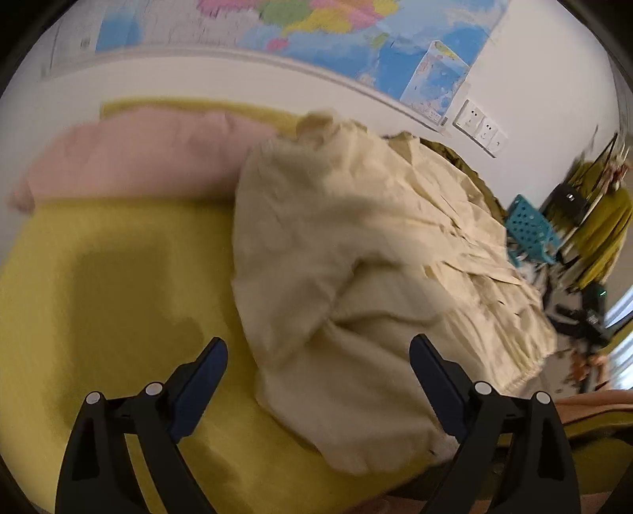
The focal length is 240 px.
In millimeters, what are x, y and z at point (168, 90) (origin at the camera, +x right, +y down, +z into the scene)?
(-265, -324, 279)

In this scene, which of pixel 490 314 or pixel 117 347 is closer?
pixel 117 347

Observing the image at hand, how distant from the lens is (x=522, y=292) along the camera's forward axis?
308 millimetres

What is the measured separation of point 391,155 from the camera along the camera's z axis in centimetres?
28.7

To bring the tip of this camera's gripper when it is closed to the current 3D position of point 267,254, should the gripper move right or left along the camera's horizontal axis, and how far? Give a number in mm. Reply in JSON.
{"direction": "left", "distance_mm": 37}

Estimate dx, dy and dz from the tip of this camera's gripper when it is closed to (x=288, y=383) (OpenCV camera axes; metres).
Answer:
(-0.018, 0.036, 0.011)

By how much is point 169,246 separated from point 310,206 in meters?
0.128

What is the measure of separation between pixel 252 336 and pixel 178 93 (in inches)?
17.30

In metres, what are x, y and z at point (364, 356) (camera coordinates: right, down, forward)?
(0.028, 0.051, 0.138)

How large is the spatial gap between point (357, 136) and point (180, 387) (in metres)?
0.277

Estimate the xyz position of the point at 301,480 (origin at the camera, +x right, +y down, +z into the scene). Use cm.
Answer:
(-1.0, 13.6, 11.4)

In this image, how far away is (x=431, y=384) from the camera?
0.082m

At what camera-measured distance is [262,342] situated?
0.493 feet

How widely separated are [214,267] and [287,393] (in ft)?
0.385

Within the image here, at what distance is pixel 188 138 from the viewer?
18.7 centimetres

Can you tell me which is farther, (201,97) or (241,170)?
(201,97)

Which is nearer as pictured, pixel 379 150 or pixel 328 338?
pixel 328 338

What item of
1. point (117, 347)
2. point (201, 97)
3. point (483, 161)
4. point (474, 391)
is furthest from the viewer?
point (483, 161)

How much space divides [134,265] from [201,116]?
0.580 feet

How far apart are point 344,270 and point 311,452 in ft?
0.429

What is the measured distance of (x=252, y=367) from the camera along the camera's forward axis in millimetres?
153

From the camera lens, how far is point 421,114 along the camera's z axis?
429mm

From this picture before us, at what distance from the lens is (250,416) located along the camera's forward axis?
132 millimetres

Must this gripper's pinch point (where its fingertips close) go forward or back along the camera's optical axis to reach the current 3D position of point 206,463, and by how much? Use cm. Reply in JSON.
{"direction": "back", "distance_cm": 3.0}

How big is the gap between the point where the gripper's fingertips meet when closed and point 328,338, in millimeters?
21

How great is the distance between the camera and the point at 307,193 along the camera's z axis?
19.6 cm

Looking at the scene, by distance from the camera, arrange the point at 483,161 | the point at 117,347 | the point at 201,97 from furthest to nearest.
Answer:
the point at 483,161
the point at 201,97
the point at 117,347
